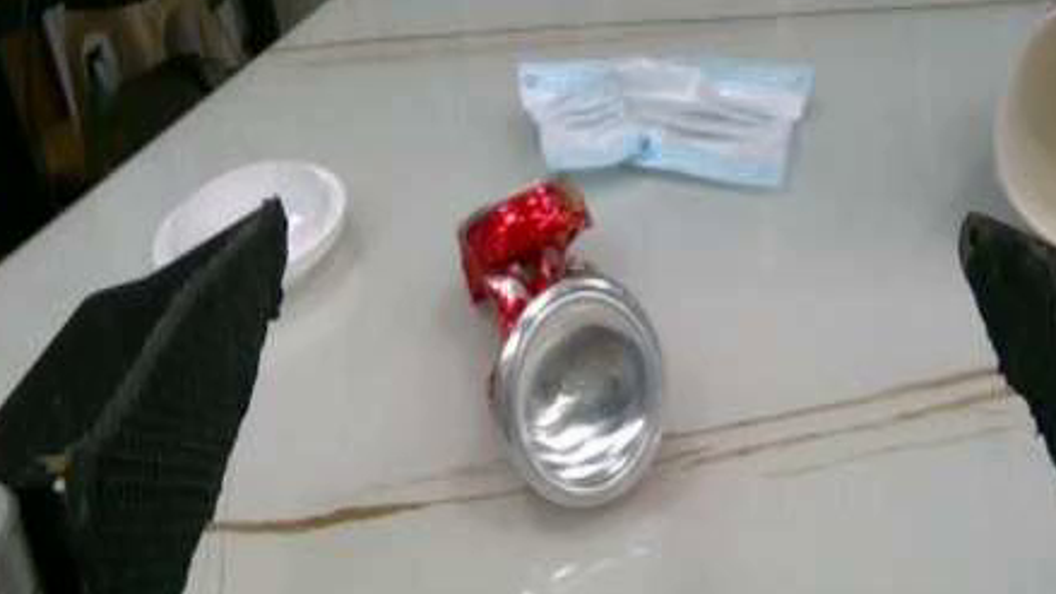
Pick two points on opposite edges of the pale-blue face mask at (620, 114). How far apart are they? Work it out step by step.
Real span ≈ 14.5 cm
Opposite edges: (527, 108), (791, 126)
Span in pixels = √((791 − 527)² + (126 − 108)²) = 265 px
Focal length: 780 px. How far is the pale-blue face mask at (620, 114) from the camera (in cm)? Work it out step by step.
Distance from the camera = focal length × real span / span in pixels = 780 × 14.5 / 265 = 42.7 cm
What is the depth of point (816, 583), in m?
0.227
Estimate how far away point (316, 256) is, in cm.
36.9
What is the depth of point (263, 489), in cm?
28.1
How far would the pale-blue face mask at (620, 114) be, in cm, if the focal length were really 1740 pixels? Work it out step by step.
Distance from the camera = focal length × real span / span in pixels = 1740 × 14.5 / 265 = 95.2 cm
